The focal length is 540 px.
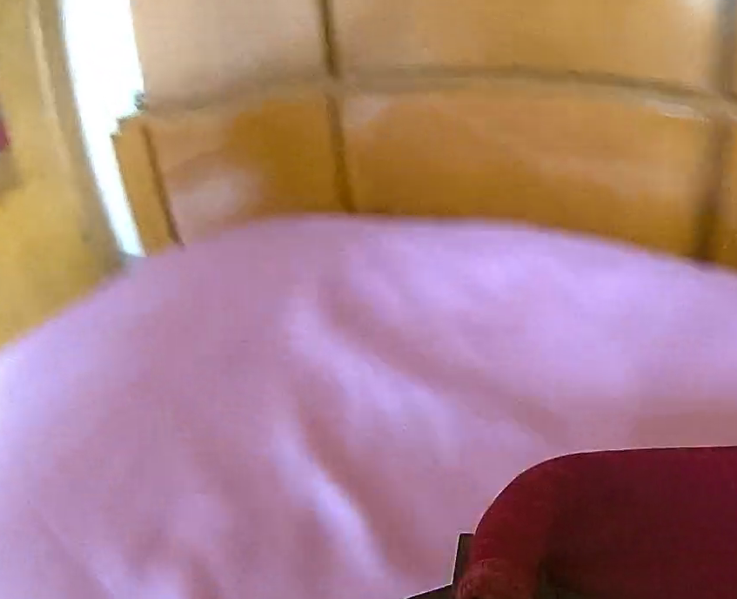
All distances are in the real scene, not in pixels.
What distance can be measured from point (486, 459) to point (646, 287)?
198 mm

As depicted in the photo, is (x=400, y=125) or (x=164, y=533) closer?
(x=164, y=533)

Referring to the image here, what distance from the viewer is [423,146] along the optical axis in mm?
548

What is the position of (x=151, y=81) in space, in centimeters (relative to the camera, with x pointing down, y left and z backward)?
(-34.2, 34.1, -73.0)

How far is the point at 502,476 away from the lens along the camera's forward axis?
243 millimetres

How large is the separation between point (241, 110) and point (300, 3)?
171 mm

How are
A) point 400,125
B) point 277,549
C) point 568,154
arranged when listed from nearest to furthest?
point 277,549
point 568,154
point 400,125

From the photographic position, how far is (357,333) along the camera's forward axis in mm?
363

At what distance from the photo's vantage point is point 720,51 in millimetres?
336

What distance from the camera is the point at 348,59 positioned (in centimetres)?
54.3

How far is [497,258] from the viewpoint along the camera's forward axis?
0.415 metres

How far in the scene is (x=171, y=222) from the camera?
34.32 inches

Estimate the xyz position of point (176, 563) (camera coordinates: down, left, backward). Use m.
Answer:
(0.122, 0.103, -0.234)

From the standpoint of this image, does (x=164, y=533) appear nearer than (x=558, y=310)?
Yes

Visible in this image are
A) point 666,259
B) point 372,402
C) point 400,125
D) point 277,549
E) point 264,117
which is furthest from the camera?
point 264,117

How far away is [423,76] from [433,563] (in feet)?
1.478

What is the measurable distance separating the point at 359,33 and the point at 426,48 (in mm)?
80

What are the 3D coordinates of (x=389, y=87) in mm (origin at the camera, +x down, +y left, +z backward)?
(-222, -11, -535)

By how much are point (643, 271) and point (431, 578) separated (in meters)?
0.291

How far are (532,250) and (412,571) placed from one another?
286mm

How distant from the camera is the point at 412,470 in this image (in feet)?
0.846

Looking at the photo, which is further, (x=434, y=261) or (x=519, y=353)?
(x=434, y=261)

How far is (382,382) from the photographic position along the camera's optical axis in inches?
12.56
